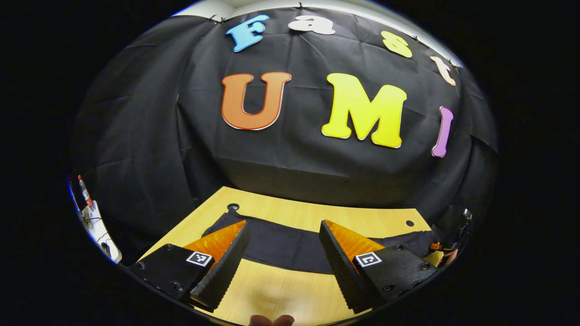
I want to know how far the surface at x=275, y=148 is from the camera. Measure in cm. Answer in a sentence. The surface at x=275, y=148 sits 59.9 centimeters from the camera.
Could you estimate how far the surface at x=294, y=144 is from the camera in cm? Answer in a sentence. Relative to the camera, the surface at x=294, y=144 sits at a depth of 58.1 centimeters.
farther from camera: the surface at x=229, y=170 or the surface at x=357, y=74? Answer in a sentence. Ranking the surface at x=229, y=170 and the surface at x=357, y=74 by depth, the farther comes out as the surface at x=229, y=170.
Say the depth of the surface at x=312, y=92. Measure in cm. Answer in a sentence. The image puts the surface at x=312, y=92 at a depth of 50.1 centimeters.
